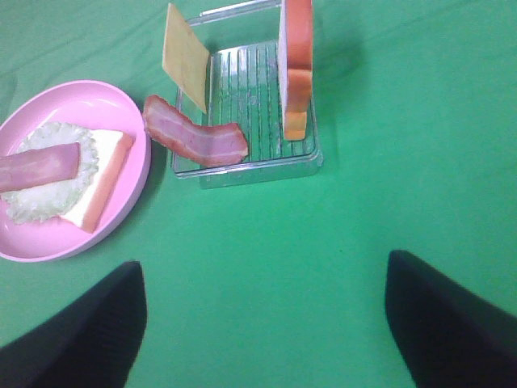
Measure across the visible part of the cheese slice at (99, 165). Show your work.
Physical size ≈ 10.3 cm
Edges: (75, 224), (114, 131)
Size in pixels = √((114 - 75)² + (224 - 131)²) = 101 px
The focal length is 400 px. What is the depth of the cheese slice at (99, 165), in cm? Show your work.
Distance from the camera = focal length · physical size / size in pixels = 400 · 10.3 / 101 = 40.8 cm
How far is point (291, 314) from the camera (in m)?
0.329
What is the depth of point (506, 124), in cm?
34.5
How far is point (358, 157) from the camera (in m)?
0.368
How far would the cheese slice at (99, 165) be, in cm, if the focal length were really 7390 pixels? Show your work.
Distance from the camera = focal length · physical size / size in pixels = 7390 · 10.3 / 101 = 753.6 cm
